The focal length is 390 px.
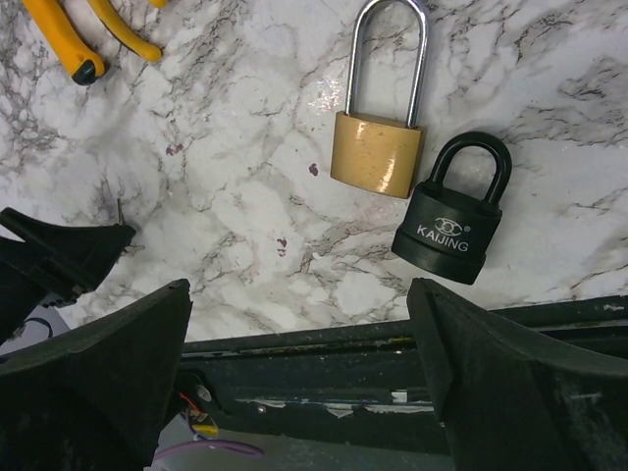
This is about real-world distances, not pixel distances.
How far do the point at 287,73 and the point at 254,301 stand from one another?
227 mm

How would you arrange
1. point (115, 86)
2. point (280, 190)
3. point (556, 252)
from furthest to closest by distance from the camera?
point (115, 86) > point (280, 190) > point (556, 252)

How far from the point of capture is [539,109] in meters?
0.201

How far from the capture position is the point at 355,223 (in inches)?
11.43

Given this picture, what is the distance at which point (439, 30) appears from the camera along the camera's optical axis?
8.12 inches

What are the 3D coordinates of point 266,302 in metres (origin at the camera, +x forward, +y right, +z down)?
(0.387, -0.051, 0.065)

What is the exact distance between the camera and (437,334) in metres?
0.123

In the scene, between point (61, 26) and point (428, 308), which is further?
point (61, 26)

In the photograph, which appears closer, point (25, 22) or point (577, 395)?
point (577, 395)

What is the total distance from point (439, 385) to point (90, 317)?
2.160ft

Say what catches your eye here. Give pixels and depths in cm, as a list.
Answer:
- black padlock (450,221): 22.6 cm
- brass padlock (378,152): 23.8 cm

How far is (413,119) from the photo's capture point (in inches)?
8.93

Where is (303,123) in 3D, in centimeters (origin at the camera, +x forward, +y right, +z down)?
(27.2, -0.9, -8.1)

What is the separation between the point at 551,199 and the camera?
21.8cm

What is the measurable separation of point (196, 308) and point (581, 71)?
418mm

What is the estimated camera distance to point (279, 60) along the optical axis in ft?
0.851

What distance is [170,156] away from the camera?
0.355 meters

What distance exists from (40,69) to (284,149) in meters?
0.296
